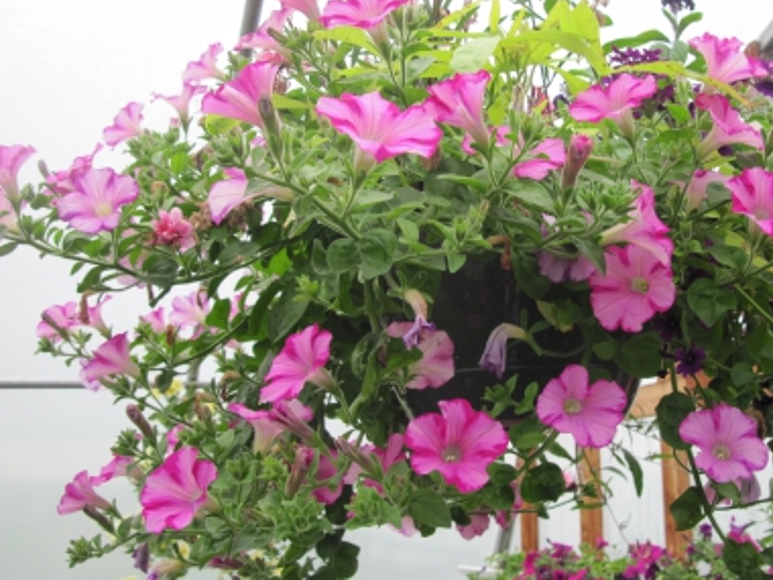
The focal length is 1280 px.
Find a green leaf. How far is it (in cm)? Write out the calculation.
Pixel: (674, 418)
Opposite edges: (672, 446), (676, 393)
Size in pixels = √((676 - 672)² + (446 - 393)²) = 53 px
Real size ≈ 3.2 cm
Distance from the camera = focal length · real size / size in pixels = 1280 · 3.2 / 53 = 77.3 cm
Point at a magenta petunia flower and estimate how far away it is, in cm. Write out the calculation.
Pixel: (381, 125)
Opposite edges: (316, 106), (438, 143)
Size in pixels = √((438 - 316)² + (143 - 106)²) = 127 px
Real size ≈ 6.3 cm
Distance from the camera = focal length · real size / size in pixels = 1280 · 6.3 / 127 = 63.5 cm
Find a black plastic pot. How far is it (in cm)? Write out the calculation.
Pixel: (474, 326)
Opposite edges: (430, 316), (637, 385)
Size in pixels = √((637 - 430)² + (385 - 316)²) = 218 px
Real size ≈ 13.0 cm
Distance from the camera = focal length · real size / size in pixels = 1280 · 13.0 / 218 = 76.3 cm
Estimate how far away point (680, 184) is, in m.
0.760
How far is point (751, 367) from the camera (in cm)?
79.3
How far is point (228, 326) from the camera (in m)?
0.832
